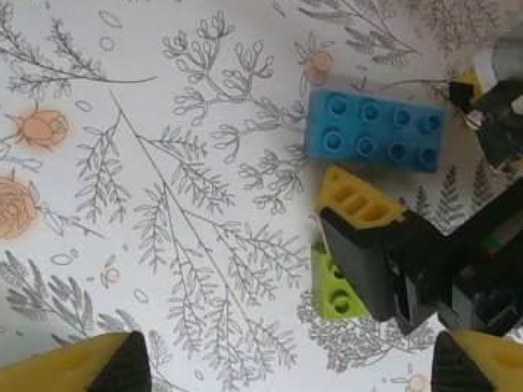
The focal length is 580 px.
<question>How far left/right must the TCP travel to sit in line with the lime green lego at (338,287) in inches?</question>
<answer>Right 1.0 in</answer>
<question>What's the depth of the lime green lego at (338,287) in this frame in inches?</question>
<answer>10.5 in</answer>
